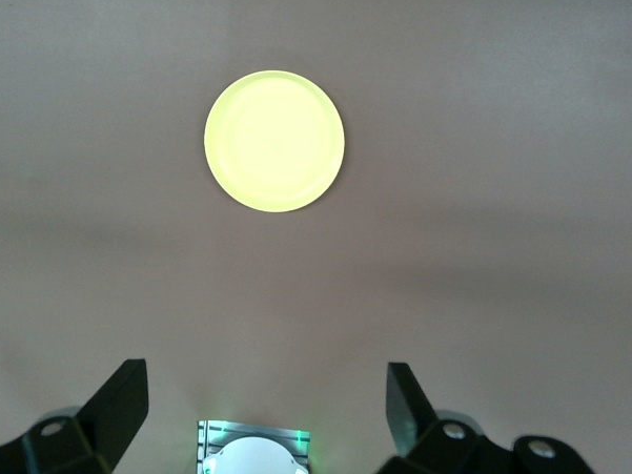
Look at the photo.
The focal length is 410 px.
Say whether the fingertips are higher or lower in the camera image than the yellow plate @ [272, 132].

Lower.

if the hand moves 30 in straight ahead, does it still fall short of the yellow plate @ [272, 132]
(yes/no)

No.

